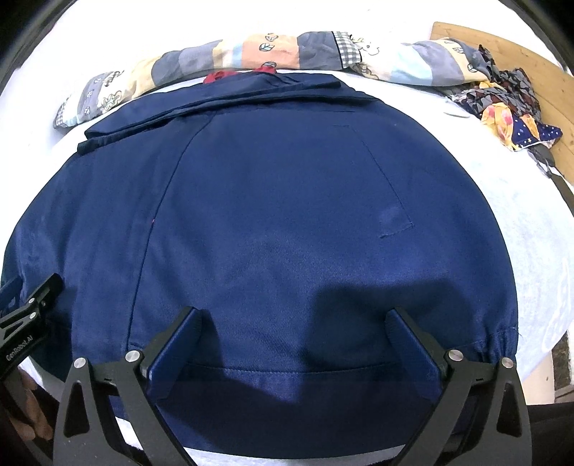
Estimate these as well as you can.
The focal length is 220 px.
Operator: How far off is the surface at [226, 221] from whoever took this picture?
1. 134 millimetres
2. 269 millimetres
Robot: 1.
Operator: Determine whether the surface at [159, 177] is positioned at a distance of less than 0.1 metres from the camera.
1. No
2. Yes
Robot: 1.
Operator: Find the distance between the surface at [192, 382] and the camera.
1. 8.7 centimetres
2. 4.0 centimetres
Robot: 1.
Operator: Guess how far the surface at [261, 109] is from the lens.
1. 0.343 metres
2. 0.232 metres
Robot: 2.
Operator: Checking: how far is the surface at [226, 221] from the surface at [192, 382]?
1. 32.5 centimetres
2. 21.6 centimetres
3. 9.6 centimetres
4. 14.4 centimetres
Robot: 3.
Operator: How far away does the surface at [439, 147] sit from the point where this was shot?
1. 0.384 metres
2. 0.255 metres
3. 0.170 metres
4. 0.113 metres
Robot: 3.
